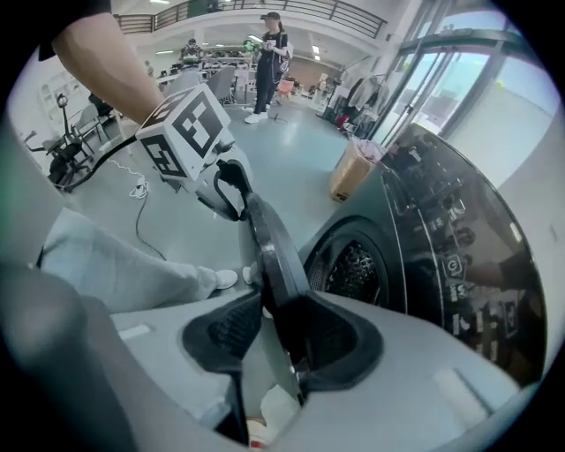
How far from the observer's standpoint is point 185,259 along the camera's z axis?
702 millimetres

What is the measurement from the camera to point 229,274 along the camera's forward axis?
0.70 metres

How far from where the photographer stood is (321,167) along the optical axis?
5.133 ft

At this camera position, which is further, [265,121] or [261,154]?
[265,121]

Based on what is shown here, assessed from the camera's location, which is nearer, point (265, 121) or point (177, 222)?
point (177, 222)

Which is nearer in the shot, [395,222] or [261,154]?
[395,222]

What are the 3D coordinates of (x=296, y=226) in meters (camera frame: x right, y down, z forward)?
(0.093, -0.006, 1.021)

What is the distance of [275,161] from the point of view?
1400mm

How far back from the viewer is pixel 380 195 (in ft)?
0.84

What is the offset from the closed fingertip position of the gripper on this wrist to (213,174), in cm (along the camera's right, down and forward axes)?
(-9.6, -13.0, 6.8)

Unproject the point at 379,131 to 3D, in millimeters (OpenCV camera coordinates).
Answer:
(1919, -1946, 2018)

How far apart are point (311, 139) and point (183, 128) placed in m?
2.41

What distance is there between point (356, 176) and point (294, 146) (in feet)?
3.54

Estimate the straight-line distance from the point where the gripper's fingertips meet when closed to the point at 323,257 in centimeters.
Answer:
42.7

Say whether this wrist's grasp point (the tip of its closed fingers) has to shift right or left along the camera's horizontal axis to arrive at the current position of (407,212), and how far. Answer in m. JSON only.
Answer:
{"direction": "right", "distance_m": 0.210}

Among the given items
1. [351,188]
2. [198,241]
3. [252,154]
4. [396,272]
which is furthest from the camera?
[252,154]

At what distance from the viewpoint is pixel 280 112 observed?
2500 mm

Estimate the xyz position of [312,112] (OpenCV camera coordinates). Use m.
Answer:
(0.866, -3.449, 3.250)

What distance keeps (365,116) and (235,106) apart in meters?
2.69

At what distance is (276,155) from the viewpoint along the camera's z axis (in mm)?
1467

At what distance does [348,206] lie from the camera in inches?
15.17

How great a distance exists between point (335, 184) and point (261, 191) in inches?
28.11

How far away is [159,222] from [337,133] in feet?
11.48

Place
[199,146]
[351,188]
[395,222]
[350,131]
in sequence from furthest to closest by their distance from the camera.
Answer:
[350,131] > [351,188] > [395,222] > [199,146]

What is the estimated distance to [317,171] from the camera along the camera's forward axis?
1483 mm

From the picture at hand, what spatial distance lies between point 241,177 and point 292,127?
2548mm

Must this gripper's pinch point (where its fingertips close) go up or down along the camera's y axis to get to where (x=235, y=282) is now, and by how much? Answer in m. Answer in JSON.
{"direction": "down", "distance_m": 0.258}
